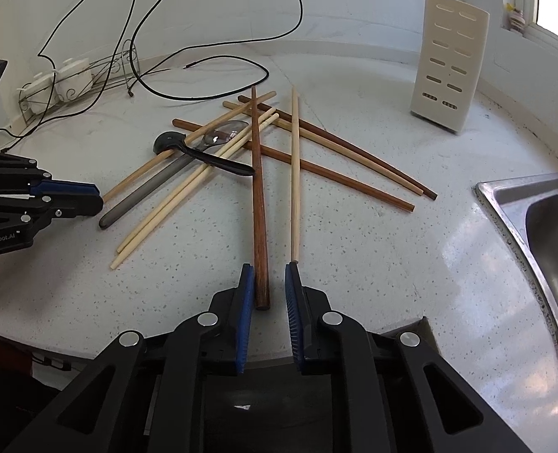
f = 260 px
Input: What distance is the dark chopstick seen at <258, 196> from the camera at? A rough figure will do. Don't use digits.
Output: Sixteen centimetres
Input: As seen in the photo, which lies farther from the camera: pixel <347, 199> or pixel <195, 47>?
Output: Pixel <195, 47>
Input: What distance is pixel <433, 202> from the camera at? A rough figure will do. Don't use digits.
Output: Seventeen centimetres
Input: How much more distant from the viewpoint is pixel <350, 181> than pixel <349, 344>? A rough figure will do. Don't use digits.
Output: Eleven centimetres
Input: Tell me how far into the scene pixel <467, 213> sits, measured from the camera. A rough figure will do. Don't use digits.
Output: Seventeen centimetres
Input: Is the gap between the camera and pixel <188, 281> smaller than 7.8 centimetres?
Output: No
